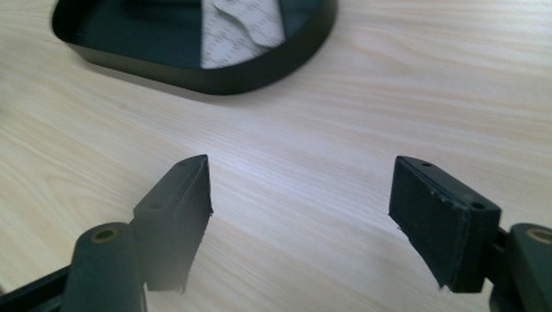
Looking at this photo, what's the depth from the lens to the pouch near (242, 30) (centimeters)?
23.1 cm

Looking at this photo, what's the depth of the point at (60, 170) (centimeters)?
22.6 cm

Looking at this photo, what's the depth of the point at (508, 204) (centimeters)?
13.1 cm

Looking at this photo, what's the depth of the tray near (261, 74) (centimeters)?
19.0 cm

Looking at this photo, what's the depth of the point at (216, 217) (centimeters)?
17.0 cm

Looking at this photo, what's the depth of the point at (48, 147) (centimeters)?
24.3 cm

